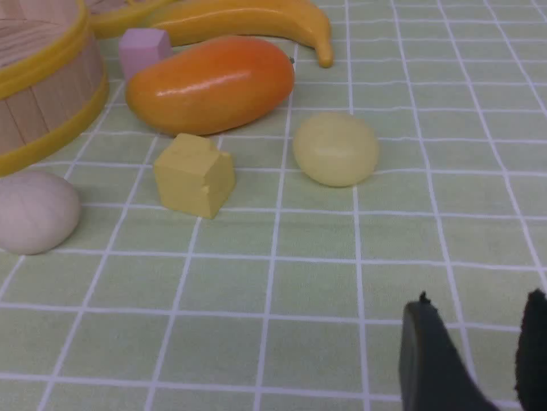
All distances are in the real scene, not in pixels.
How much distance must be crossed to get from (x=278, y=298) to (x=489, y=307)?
10.7 cm

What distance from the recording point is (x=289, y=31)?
485mm

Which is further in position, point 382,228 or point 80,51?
point 80,51

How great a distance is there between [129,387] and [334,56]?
0.34m

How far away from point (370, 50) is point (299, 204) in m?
0.22

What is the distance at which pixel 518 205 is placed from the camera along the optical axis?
0.32m

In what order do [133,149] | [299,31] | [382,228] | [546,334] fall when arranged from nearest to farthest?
1. [546,334]
2. [382,228]
3. [133,149]
4. [299,31]

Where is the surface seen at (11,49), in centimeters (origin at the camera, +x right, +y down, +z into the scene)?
(-22.1, -13.1, 44.1)

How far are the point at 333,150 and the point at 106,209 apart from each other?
0.15m

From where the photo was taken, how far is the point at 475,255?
11.32 inches

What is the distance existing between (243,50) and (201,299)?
7.22 inches

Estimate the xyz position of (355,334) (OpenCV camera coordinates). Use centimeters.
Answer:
(4.0, 6.4, 25.3)

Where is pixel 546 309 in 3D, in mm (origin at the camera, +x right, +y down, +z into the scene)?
(55, 21, 103)

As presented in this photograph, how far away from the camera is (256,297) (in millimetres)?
273

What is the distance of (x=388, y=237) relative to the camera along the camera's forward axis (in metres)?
0.30

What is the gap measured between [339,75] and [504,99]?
0.13m

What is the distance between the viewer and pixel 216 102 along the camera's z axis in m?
0.36

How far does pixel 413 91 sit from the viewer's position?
418 millimetres

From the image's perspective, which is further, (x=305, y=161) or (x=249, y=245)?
(x=305, y=161)

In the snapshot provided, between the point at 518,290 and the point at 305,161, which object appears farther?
the point at 305,161

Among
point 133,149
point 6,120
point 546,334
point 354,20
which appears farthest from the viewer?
point 354,20

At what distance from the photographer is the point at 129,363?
0.25 metres

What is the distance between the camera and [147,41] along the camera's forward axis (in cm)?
42.0
